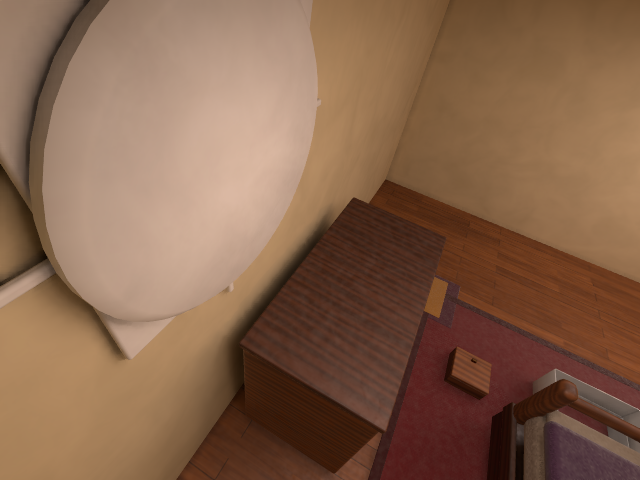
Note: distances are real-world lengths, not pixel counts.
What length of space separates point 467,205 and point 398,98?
2.056 metres

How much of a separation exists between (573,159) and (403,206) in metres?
1.889

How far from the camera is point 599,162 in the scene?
3.361 metres

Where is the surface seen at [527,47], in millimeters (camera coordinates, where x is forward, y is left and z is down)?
(3088, -2044, -1896)

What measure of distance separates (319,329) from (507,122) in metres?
3.397

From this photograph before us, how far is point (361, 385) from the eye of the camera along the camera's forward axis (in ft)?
4.531

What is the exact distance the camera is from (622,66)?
2868mm

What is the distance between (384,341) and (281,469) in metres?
1.217

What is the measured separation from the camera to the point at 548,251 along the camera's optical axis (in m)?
4.039

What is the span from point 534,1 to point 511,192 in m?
1.968

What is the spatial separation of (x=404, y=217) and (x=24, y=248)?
3.882 m

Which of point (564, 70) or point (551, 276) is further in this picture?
point (551, 276)

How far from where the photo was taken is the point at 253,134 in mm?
856

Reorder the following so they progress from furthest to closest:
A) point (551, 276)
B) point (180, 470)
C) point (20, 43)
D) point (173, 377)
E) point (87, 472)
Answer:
1. point (551, 276)
2. point (180, 470)
3. point (173, 377)
4. point (87, 472)
5. point (20, 43)

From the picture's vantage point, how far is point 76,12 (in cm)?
44.9

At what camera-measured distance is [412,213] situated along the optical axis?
13.650ft

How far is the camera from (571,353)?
2953 mm

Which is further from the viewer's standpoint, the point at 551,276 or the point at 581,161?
the point at 551,276

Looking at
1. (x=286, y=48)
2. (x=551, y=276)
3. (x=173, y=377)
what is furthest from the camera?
(x=551, y=276)

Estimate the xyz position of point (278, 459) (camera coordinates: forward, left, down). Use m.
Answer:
(2.048, 0.271, 1.434)

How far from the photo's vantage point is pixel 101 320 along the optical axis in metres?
0.770

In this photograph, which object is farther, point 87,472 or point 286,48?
point 87,472

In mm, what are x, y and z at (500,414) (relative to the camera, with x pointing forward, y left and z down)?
(2253, -1297, 1254)
